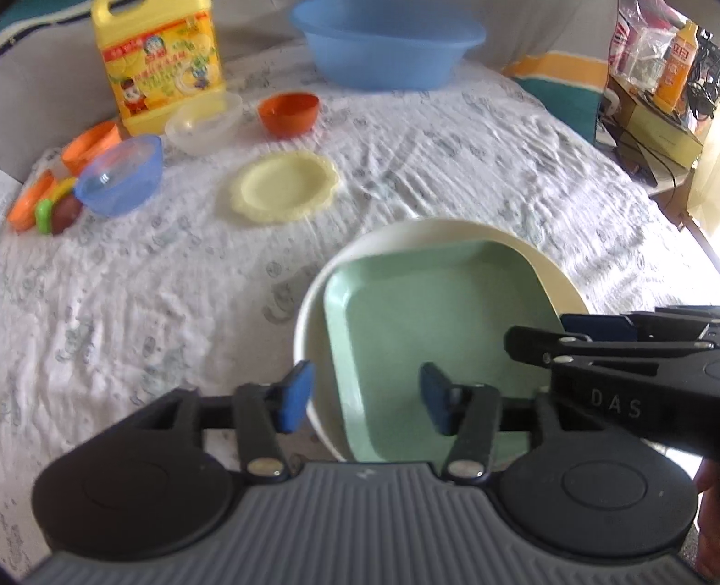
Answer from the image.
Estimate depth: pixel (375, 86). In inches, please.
14.9 in
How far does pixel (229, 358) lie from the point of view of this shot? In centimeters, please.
19.9 cm
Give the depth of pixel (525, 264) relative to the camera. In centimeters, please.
20.8 cm
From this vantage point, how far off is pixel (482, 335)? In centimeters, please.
19.2 cm
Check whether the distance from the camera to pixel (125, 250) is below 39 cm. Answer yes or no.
Yes
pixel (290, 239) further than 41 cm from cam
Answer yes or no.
No
